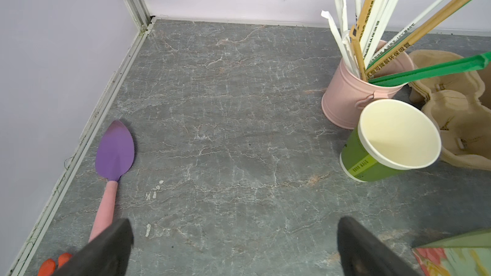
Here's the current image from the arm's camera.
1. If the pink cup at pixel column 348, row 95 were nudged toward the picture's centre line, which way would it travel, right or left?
Left.
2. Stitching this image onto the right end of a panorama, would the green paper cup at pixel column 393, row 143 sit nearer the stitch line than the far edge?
No.
